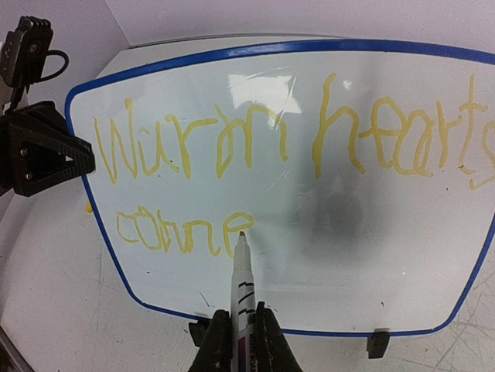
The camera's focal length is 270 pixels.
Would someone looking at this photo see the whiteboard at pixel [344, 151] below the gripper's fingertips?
no
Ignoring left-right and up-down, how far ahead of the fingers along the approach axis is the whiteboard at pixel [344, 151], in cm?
6.2 cm
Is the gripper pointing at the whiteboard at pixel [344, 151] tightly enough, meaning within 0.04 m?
no
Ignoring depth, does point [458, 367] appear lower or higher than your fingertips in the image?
lower
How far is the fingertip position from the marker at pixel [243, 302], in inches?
0.3 in
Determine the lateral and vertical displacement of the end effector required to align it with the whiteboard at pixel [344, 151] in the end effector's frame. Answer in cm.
right 5.0 cm, then up 4.6 cm
